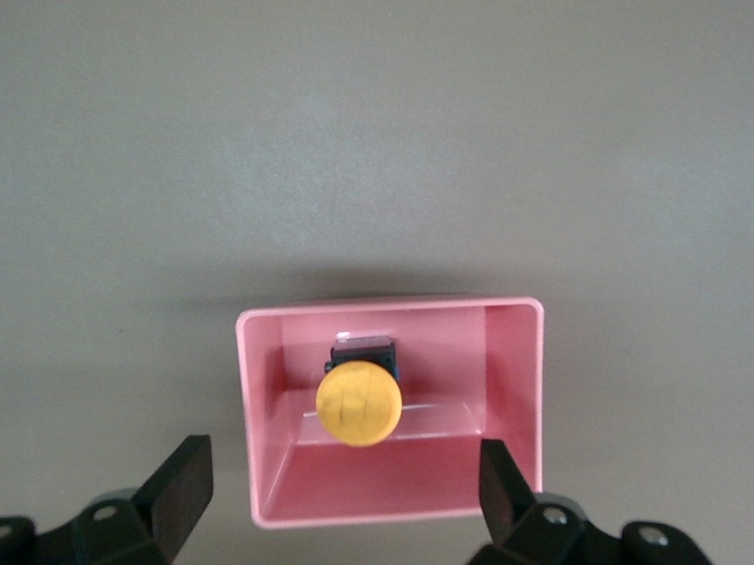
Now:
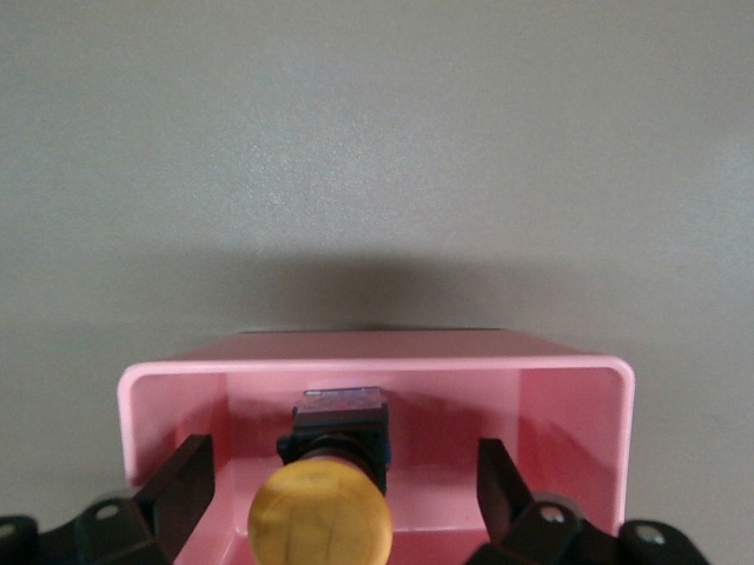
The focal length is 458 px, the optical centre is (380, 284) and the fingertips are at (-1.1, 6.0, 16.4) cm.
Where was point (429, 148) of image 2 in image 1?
[416, 169]
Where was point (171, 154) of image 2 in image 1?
[239, 179]
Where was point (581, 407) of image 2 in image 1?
[516, 339]
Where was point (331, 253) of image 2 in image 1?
[352, 245]
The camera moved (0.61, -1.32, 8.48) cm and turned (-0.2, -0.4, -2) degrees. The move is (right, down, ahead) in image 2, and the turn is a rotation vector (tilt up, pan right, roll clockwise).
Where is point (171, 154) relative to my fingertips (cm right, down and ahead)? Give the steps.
Match in image 1: (239, 179)
Lens distortion: small
Without the rotation = (239, 179) rotated by (0.2, 0.4, 2) degrees = (246, 173)
Shift in x = 246 - 171 = 75 px
Pixels from centre = 246 - 380 = -134 px
Depth = (focal length · move right - pixels from centre · move ahead) / shift = (458 · 0.61 - (-134) · 8.48) / 75 = (279.38 - (-1136.32)) / 75 = 1415.7 / 75 = 18.9 cm
Right of the camera = (x - centre x) · depth / focal length = (171 - 380) · 18.9 / 458 = -8.6 cm
Down from the camera = (y - centre y) · depth / focal length = (154 - 284) · 18.9 / 458 = -5.4 cm
From the fingertips = (right, down, depth) - fingertips = (-8.6, -5.4, 18.9) - (-1.1, 6.0, 16.4) = (-7.5, -11.4, 2.5) cm
Is that point where the fingertips would close? no
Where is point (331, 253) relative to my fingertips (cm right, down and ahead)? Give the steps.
Match in image 1: (352, 245)
Lens distortion: small
Without the rotation = (352, 245) rotated by (0.2, 0.4, 2) degrees = (357, 243)
Shift in x = 357 - 331 = 26 px
Pixels from centre = 357 - 380 = -23 px
Depth = (focal length · move right - pixels from centre · move ahead) / shift = (458 · 0.61 - (-23) · 8.48) / 26 = (279.38 - (-195.04)) / 26 = 474.42 / 26 = 18.2 cm
Right of the camera = (x - centre x) · depth / focal length = (331 - 380) · 18.2 / 458 = -1.9 cm
Down from the camera = (y - centre y) · depth / focal length = (253 - 284) · 18.2 / 458 = -1.2 cm
From the fingertips = (right, down, depth) - fingertips = (-1.9, -1.2, 18.2) - (-1.1, 6.0, 16.4) = (-0.8, -7.2, 1.8) cm
Is that point where the fingertips would close? no
